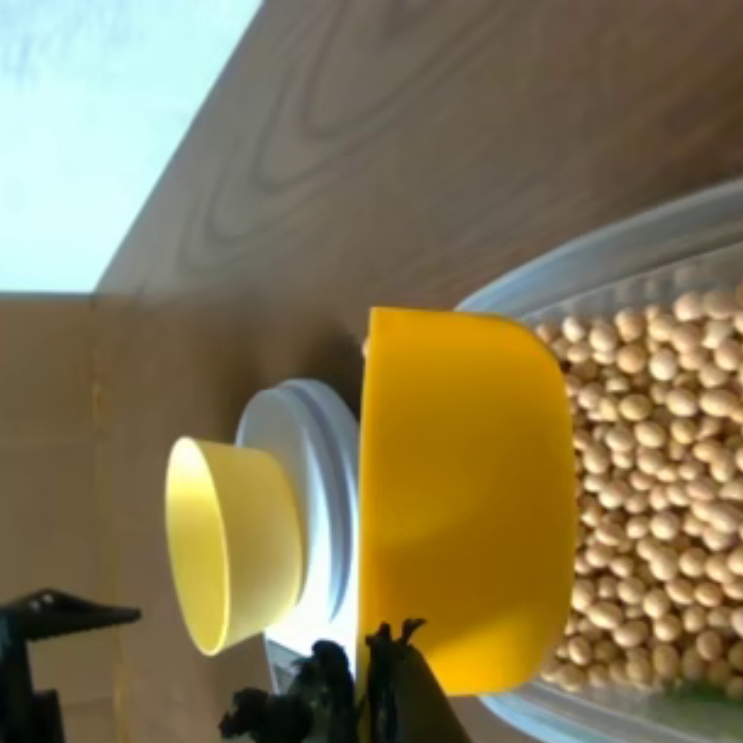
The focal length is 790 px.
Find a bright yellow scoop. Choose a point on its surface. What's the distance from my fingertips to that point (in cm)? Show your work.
Where the fingertips would meet: pixel (337, 724), depth ≈ 9.5 cm
Bright yellow scoop: pixel (468, 427), depth ≈ 11.6 cm
Ahead = object depth - fingertip depth = 11.6 - 9.5 = 2.1 cm
Right of the fingertips ≈ 1.9 cm
Down from the fingertips ≈ -3.6 cm
Total distance = √(ahead² + right² + down²) = √(2.1² + 1.9² + (-3.6)²) = 4.6 cm
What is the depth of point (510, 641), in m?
0.115
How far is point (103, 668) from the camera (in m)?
1.171
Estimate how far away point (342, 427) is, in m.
0.410
